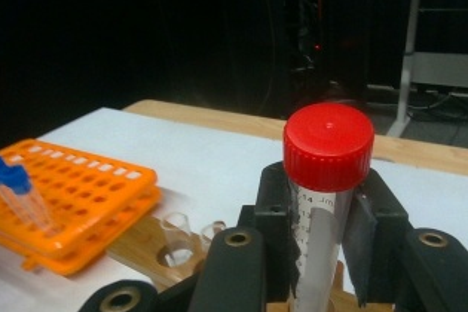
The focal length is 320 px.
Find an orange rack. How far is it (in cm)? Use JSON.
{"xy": [98, 190], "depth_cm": 32.2}
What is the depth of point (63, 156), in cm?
39.0
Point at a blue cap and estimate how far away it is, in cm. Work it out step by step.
Pixel: (15, 177)
Endpoints: (10, 168), (19, 193)
Span in pixels = √((19 - 10)² + (193 - 168)²) = 27 px
Actual span ≈ 2.0 cm
Depth = focal length × actual span / span in pixels = 320 × 2.0 / 27 = 23.7 cm
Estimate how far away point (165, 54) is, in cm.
164.3
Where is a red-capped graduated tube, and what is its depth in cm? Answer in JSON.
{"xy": [330, 131], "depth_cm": 7.0}
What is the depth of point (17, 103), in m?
1.063
